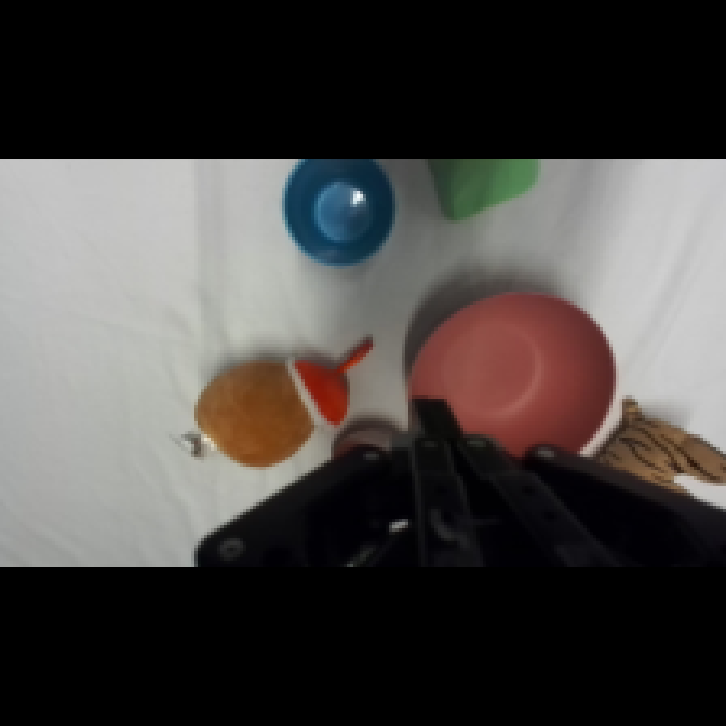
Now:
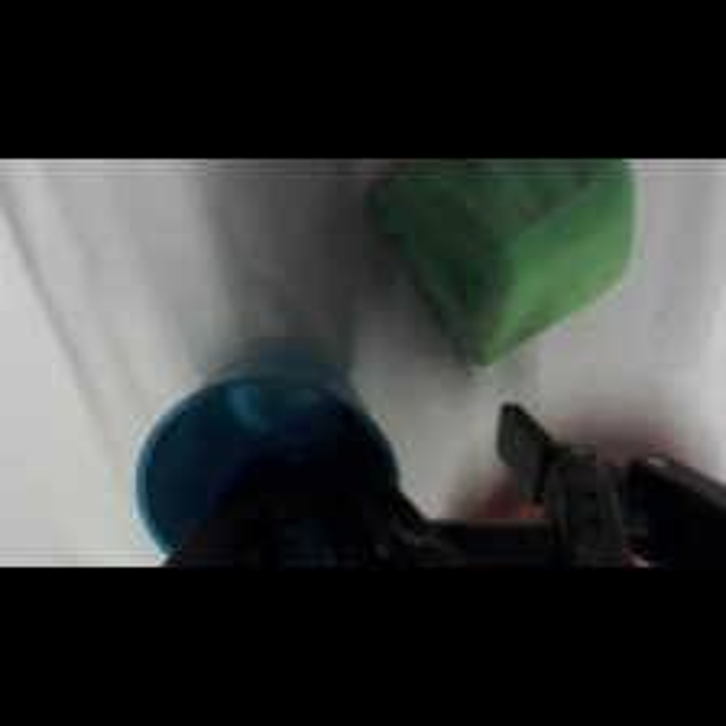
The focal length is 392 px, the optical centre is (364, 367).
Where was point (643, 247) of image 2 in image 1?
[554, 177]
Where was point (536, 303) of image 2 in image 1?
[483, 178]
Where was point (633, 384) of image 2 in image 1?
[537, 261]
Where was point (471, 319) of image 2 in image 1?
[449, 177]
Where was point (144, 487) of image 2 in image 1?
[288, 194]
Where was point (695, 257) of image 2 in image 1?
[582, 191]
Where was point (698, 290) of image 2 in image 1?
[582, 211]
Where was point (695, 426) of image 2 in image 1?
[570, 299]
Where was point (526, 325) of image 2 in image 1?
[478, 194]
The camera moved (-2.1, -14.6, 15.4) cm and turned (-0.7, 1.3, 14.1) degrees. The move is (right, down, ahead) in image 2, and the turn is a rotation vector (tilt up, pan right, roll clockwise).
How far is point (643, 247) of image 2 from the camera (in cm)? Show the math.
Match in image 1: (554, 177)
Lens distortion: small
With the camera's turn undone = (554, 177) rotated by (0.7, -1.3, -14.1) degrees = (492, 133)
Parallax in x = 492 - 643 = -151 px
Pixels from centre = 492 - 364 = 128 px
Depth = (focal length · move right - pixels from centre · move ahead) / parallax = (392 · (-2.1) - 128 · 15.4) / (-151) = (-823.2 - 1971.2) / (-151) = -2794.4 / (-151) = 18.5 cm
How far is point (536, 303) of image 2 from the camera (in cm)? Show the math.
Match in image 1: (483, 178)
Lens distortion: small
With the camera's turn undone = (483, 178) rotated by (0.7, -1.3, -14.1) degrees = (424, 151)
Parallax in y = 151 - 303 = -152 px
Pixels from centre = 151 - 367 = -216 px
Depth = (focal length · move down - pixels from centre · move ahead) / parallax = (392 · (-14.6) - (-216) · 15.4) / (-152) = (-5723.2 - (-3326.4)) / (-152) = -2396.8 / (-152) = 15.8 cm
